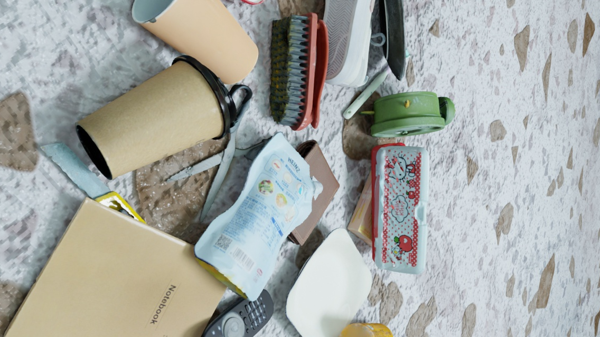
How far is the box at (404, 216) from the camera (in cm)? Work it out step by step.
Edges: (401, 145), (401, 273)
Real size across the line of sight ≈ 20.2 cm
Size in the image = 273 - 145 = 128 px
Focal length ≈ 480 px
Distance from the camera = focal length · real size / size in the image = 480 · 20.2 / 128 = 75.8 cm
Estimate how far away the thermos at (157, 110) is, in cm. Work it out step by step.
Edges: (93, 163), (221, 82)
Real size across the line of sight ≈ 15.0 cm
Size in the image = √((221 - 93)² + (163 - 82)²) = 151 px
Distance from the camera = focal length · real size / size in the image = 480 · 15.0 / 151 = 47.7 cm
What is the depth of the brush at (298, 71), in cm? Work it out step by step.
Edges: (301, 14), (297, 130)
Real size across the line of sight ≈ 15.0 cm
Size in the image = √((301 - 297)² + (130 - 14)²) = 116 px
Distance from the camera = focal length · real size / size in the image = 480 · 15.0 / 116 = 62.1 cm
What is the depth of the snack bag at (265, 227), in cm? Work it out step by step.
Edges: (303, 158), (218, 280)
Real size across the line of sight ≈ 18.2 cm
Size in the image = √((303 - 218)² + (280 - 158)²) = 149 px
Distance from the camera = focal length · real size / size in the image = 480 · 18.2 / 149 = 58.6 cm
